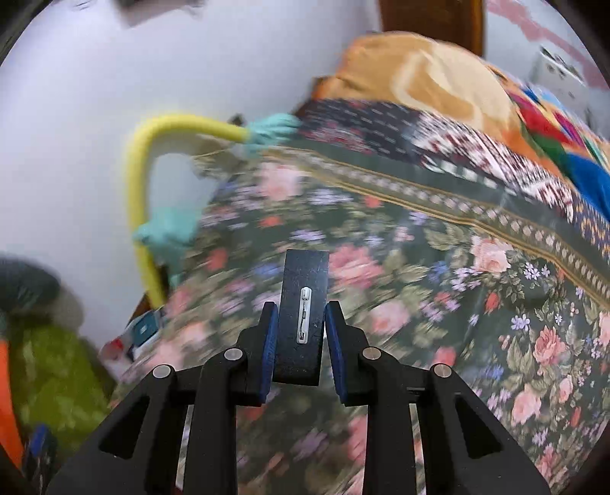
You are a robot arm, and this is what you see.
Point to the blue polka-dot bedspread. blue polka-dot bedspread not visible
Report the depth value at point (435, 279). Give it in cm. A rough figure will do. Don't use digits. twenty-two centimetres
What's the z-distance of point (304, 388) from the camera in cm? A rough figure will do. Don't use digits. nineteen centimetres
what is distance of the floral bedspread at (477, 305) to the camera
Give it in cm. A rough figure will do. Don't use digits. nineteen centimetres
